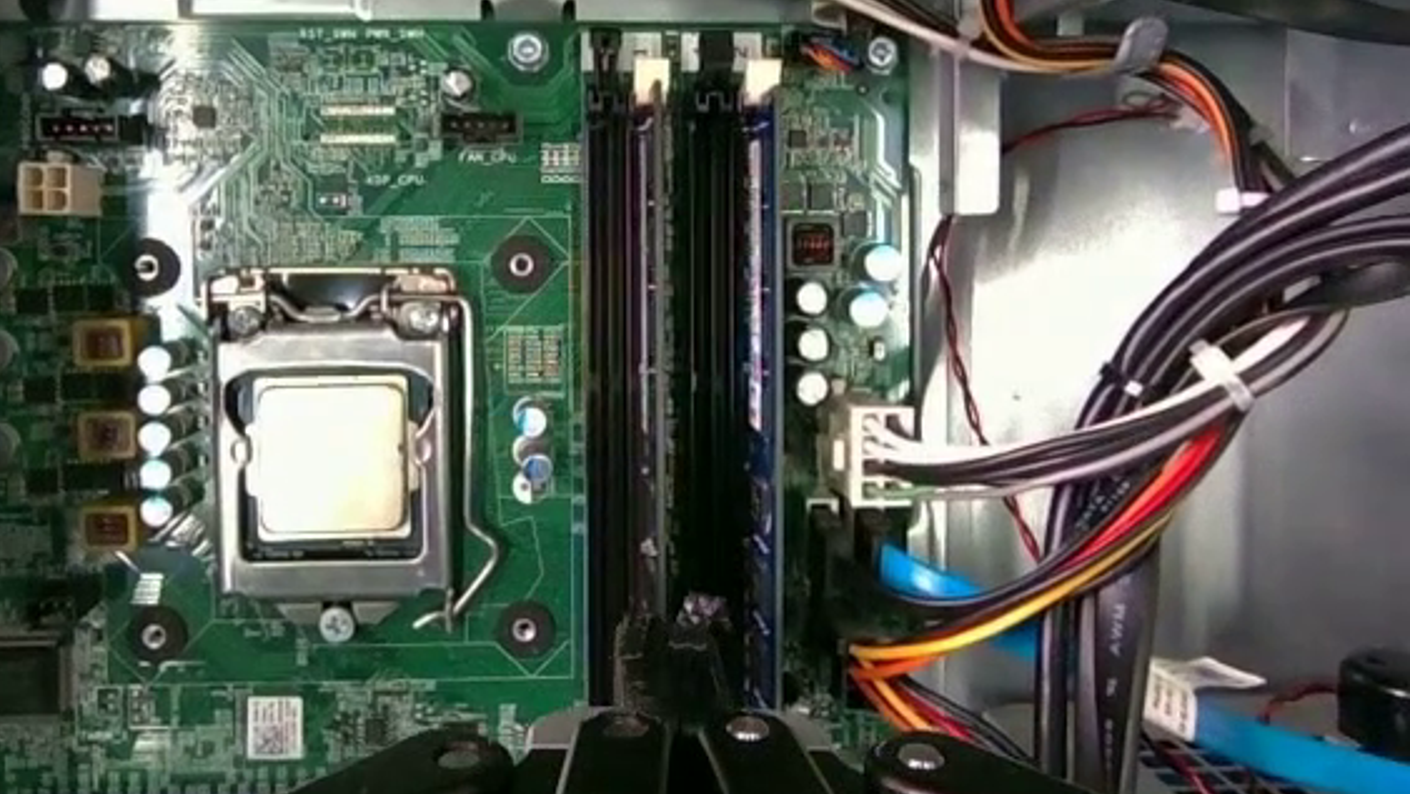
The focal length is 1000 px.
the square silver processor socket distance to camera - 20 centimetres
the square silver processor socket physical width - 3 centimetres
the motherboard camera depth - 20 centimetres
